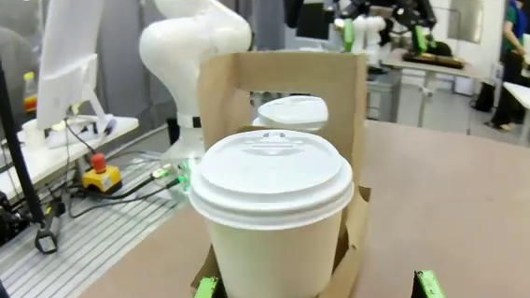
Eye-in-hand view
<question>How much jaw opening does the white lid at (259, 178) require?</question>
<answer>Approximately 8.1 centimeters</answer>
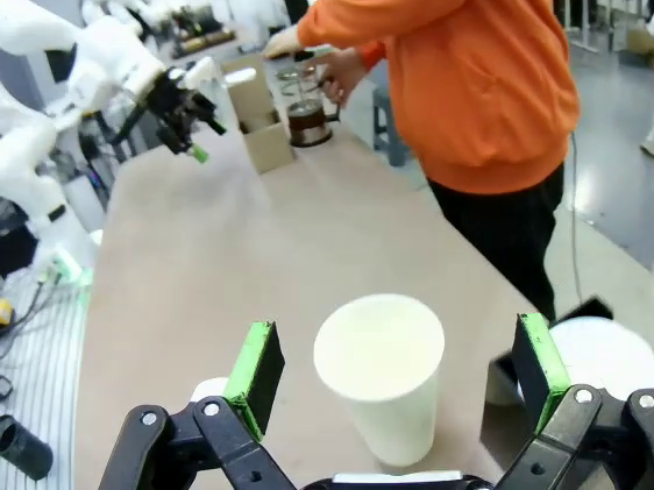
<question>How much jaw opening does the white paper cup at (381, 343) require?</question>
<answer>Approximately 7.8 centimeters</answer>
